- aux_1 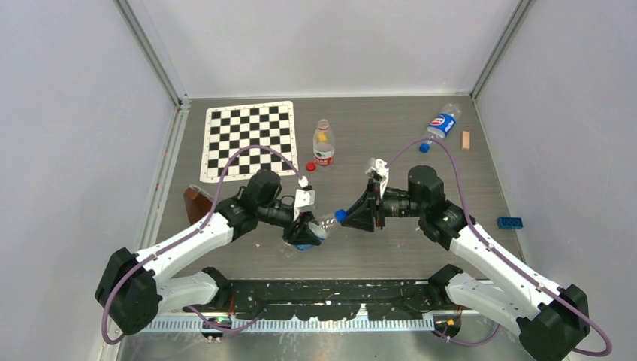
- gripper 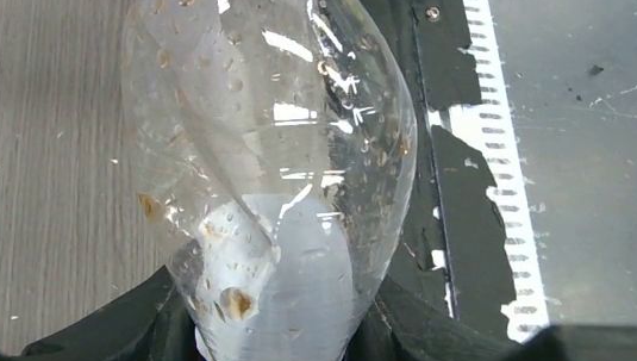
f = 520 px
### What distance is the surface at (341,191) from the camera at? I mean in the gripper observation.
7.9 centimetres

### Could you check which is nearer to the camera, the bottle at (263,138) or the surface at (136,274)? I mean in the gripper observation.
The bottle at (263,138)

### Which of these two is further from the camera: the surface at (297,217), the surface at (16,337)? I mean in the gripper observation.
The surface at (16,337)

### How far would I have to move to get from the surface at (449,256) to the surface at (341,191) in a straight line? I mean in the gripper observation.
26.2 centimetres

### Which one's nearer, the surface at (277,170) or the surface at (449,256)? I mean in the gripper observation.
The surface at (277,170)

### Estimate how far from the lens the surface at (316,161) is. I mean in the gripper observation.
7.8 centimetres

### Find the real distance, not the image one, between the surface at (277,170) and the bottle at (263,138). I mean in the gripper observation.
0.5 centimetres

